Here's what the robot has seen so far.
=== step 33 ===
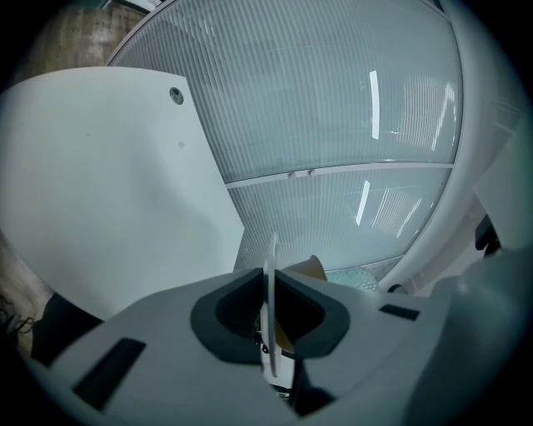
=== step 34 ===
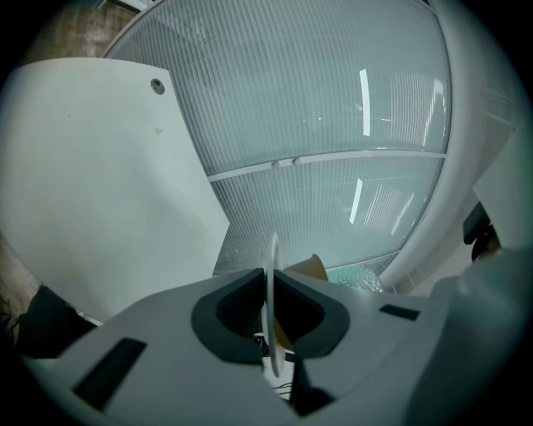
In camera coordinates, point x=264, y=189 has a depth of 0.68 meters.
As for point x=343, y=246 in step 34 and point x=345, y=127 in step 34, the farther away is point x=343, y=246 in step 34.
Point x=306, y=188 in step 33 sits 0.66 meters from the camera.
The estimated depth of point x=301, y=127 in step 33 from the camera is 0.48 meters.
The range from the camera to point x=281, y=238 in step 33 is 0.91 meters.
